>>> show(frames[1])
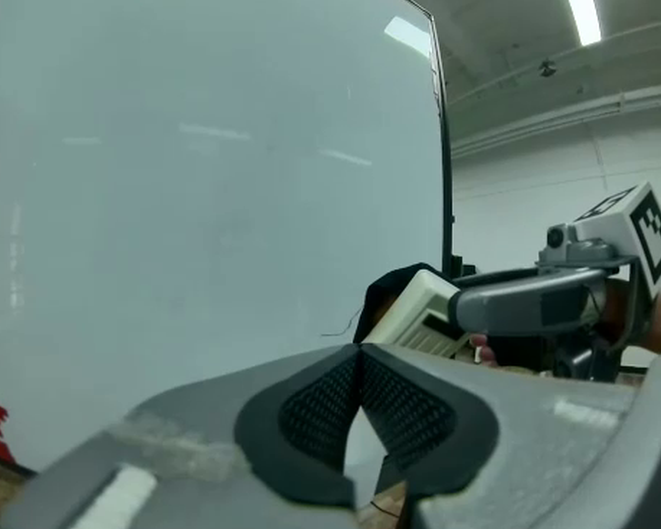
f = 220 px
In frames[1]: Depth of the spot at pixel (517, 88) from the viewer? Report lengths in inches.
~60.5 inches

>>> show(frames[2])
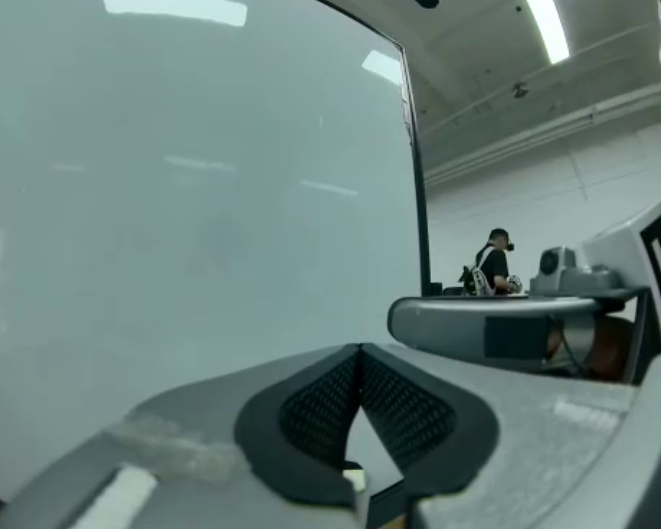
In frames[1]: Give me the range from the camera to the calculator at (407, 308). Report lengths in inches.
~4.6 inches

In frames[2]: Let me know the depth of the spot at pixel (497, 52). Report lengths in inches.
~47.2 inches

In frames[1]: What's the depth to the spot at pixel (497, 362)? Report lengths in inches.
~5.8 inches

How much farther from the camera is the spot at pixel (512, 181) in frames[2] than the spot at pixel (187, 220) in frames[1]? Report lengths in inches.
77.6 inches

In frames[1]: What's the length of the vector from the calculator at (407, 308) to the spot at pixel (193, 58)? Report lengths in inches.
~12.3 inches

